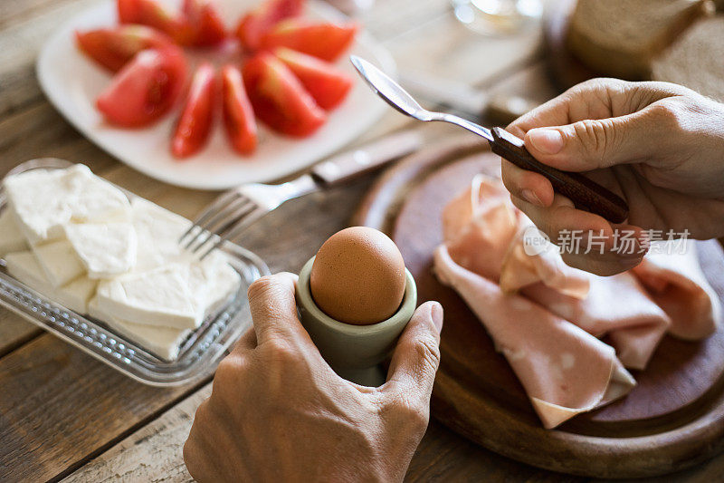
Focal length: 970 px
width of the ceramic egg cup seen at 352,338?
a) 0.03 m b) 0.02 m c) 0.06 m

c

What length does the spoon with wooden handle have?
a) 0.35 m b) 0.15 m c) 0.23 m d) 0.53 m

b

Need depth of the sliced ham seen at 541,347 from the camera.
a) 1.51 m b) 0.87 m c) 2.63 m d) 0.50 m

d

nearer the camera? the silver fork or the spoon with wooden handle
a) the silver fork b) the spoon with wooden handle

b

